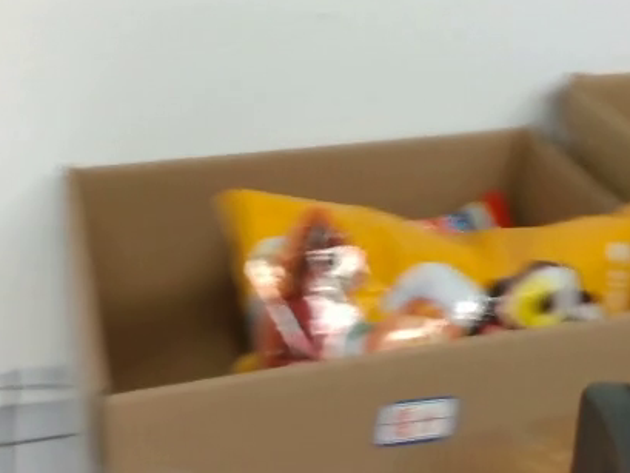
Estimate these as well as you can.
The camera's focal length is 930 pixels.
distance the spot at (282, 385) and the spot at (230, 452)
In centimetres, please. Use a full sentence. As the crow flies, the spot at (282, 385) to the spot at (230, 452) is 3.9 centimetres.
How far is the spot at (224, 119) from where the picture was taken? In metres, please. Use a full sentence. Measured from the camera, the spot at (224, 119) is 0.577 metres away.
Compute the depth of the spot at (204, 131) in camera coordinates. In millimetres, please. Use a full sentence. The estimated depth of the spot at (204, 131) from the camera is 577 millimetres.
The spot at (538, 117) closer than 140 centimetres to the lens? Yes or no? Yes
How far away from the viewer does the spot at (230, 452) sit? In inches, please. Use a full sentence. In camera coordinates, the spot at (230, 452) has a depth of 16.2 inches.
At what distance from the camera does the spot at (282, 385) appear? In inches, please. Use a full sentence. The z-distance from the camera to the spot at (282, 385) is 15.8 inches.
